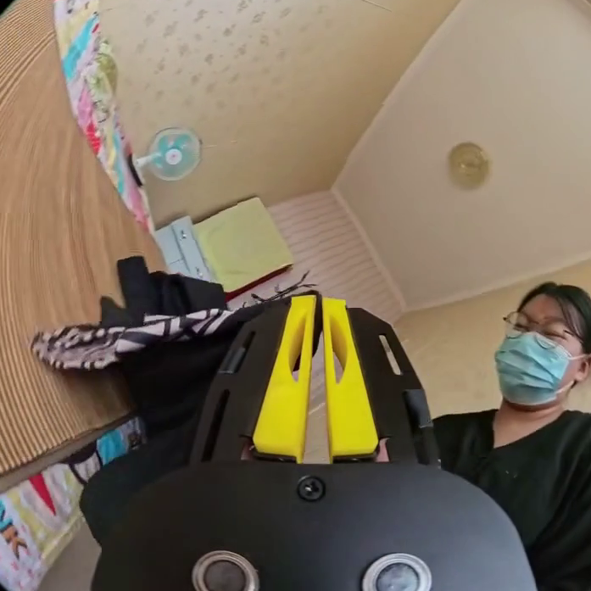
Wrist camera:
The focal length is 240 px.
Of the spot at <319, 131> and the spot at <326, 276>, which has the smaller depth? Answer in a sentence. Of the spot at <326, 276> and the spot at <319, 131>, the one nearer the lens is the spot at <319, 131>.
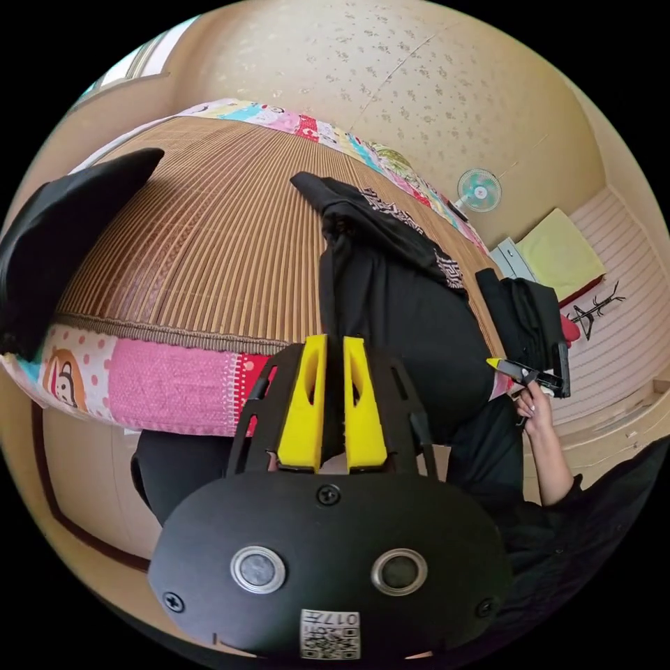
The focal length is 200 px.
Of the spot at <434, 318> and the spot at <282, 217>, which has the smaller depth? Answer in a sentence. Of the spot at <282, 217> and the spot at <434, 318>, the one nearer the lens is the spot at <282, 217>.
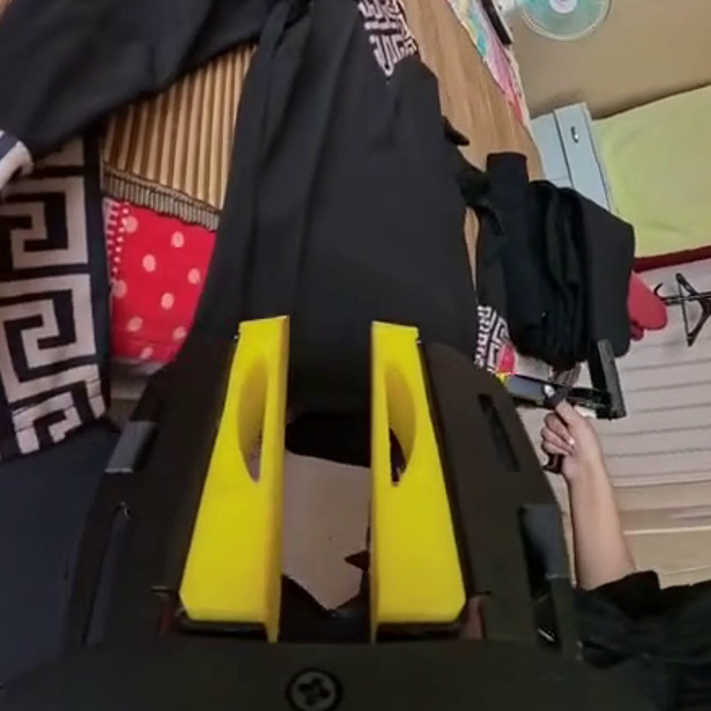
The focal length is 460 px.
Of the spot at <370, 300> and the spot at <500, 199>, which has the smaller depth? Answer in a sentence. Of the spot at <500, 199> and the spot at <370, 300>, the one nearer the lens is the spot at <370, 300>.
